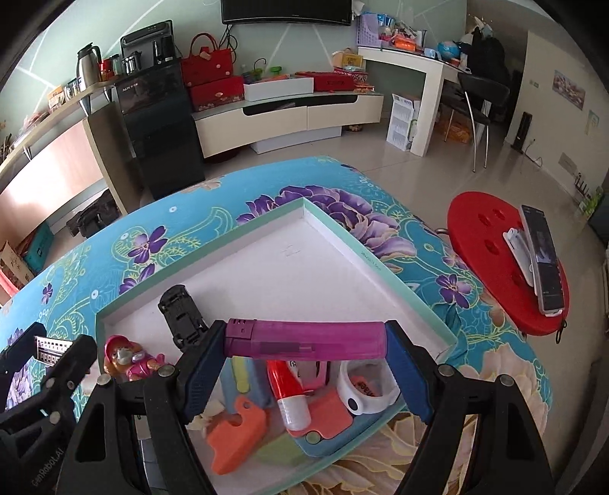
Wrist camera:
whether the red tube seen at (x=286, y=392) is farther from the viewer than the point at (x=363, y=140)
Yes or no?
No.
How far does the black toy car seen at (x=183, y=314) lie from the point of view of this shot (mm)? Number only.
189
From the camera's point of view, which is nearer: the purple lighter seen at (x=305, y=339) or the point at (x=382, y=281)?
purple lighter seen at (x=305, y=339)
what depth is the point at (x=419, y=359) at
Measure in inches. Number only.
3.0
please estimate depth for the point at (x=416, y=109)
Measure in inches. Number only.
45.6
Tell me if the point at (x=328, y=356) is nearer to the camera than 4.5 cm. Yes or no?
No.
